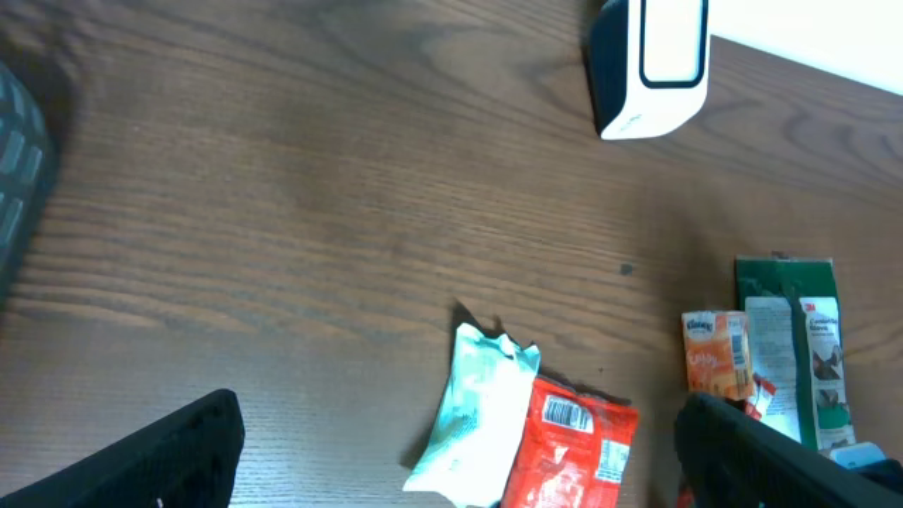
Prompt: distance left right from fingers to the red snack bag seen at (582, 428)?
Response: From here, 0.101 m to the right.

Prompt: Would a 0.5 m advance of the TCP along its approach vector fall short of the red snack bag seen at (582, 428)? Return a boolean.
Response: false

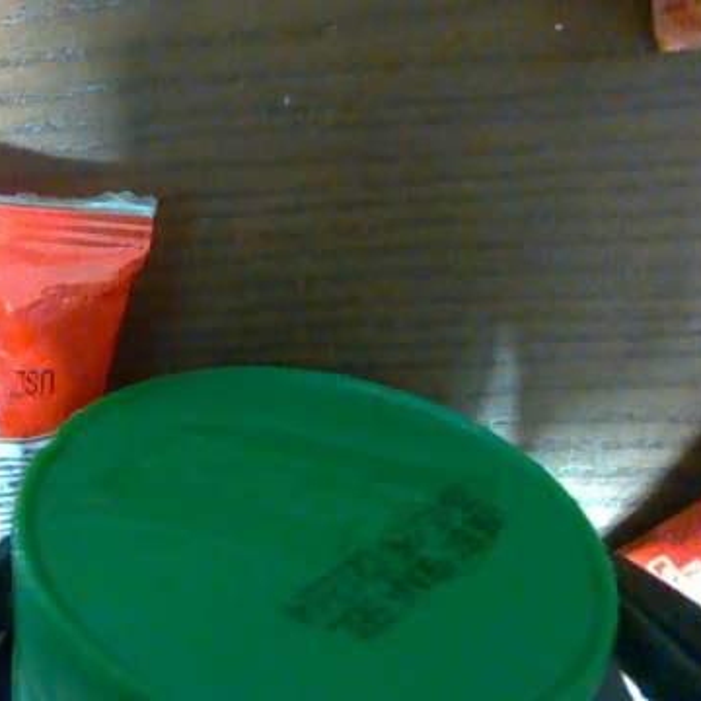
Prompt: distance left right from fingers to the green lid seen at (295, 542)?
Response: From here, 0.003 m to the right.

